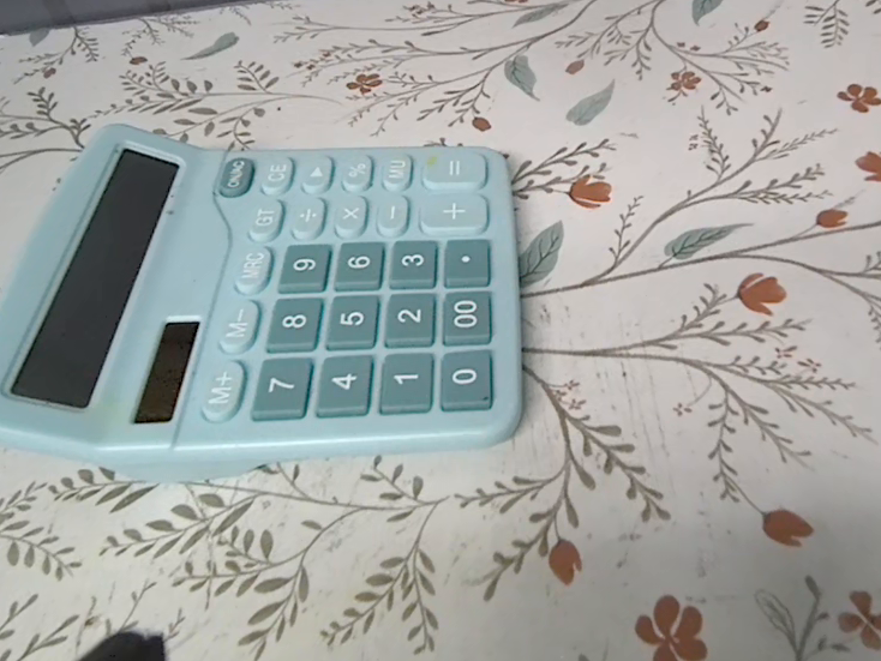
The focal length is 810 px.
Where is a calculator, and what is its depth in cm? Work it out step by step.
Location: (255, 306)
Endpoints: (3, 293), (519, 326)
Apparent span = √((519 − 3)² + (326 − 293)²) = 517 px
Actual span ≈ 14.8 cm
Depth = focal length × actual span / apparent span = 810 × 14.8 / 517 = 23.2 cm
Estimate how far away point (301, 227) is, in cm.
26.9
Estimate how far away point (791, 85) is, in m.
0.335
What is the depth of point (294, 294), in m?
0.250
